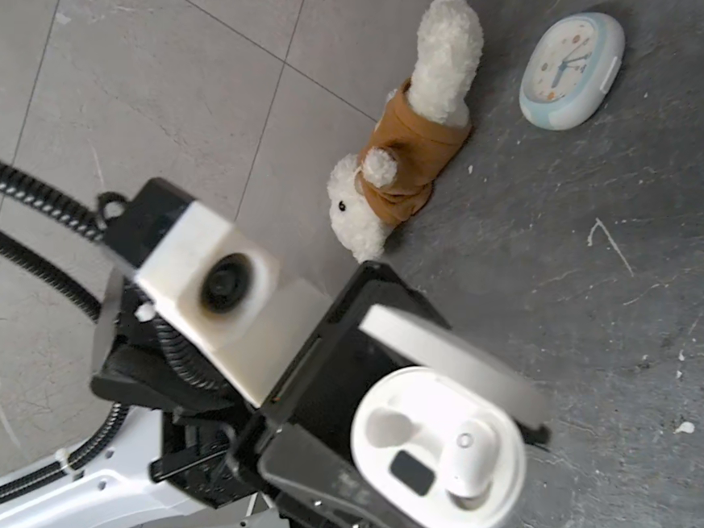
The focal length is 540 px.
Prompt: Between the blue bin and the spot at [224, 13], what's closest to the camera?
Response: not in this picture

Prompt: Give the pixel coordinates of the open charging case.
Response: [435, 451]

